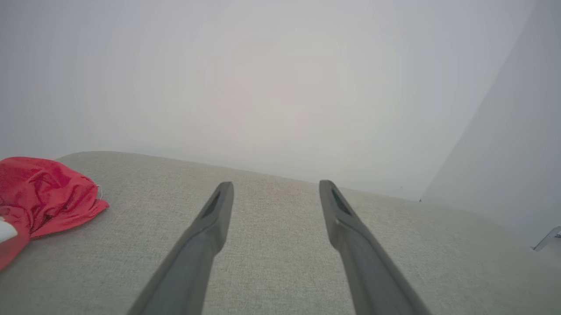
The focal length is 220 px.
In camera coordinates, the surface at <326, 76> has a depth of 55 centimeters.
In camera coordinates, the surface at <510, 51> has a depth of 57 centimeters.
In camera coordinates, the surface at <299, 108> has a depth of 57 centimeters.
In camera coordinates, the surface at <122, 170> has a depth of 36 centimeters.
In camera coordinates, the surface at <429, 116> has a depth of 64 centimeters.
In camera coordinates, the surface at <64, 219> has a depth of 22 centimeters.
